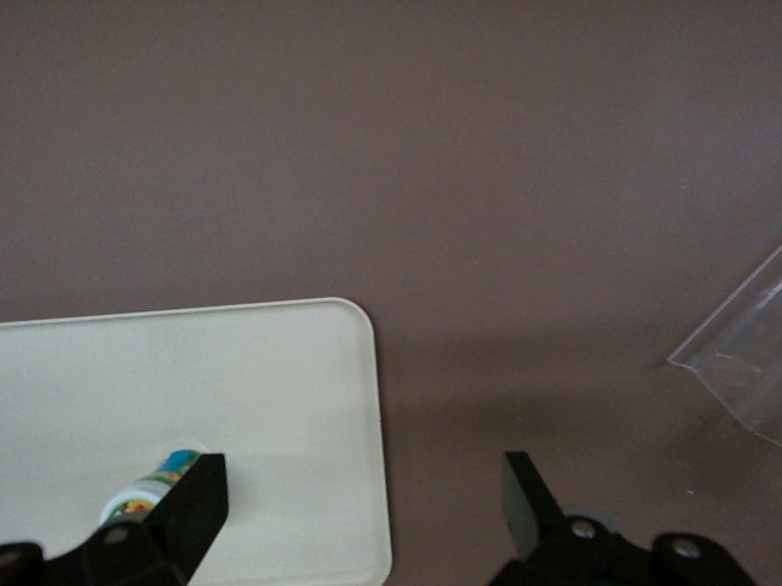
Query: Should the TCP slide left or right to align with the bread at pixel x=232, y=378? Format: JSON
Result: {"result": null}
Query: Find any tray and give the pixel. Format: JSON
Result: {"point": [244, 391]}
